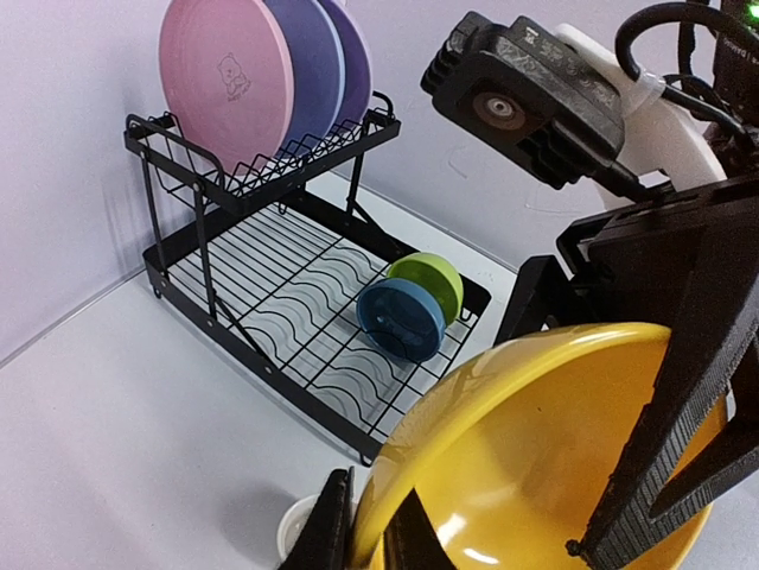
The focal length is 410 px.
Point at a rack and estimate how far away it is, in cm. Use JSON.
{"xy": [269, 267], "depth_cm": 58.4}
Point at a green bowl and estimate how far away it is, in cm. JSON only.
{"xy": [425, 270], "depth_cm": 50.8}
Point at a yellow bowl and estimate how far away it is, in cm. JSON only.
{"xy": [506, 451], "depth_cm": 11.6}
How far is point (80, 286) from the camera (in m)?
0.492
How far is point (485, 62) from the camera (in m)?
0.088
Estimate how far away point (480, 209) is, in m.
0.736
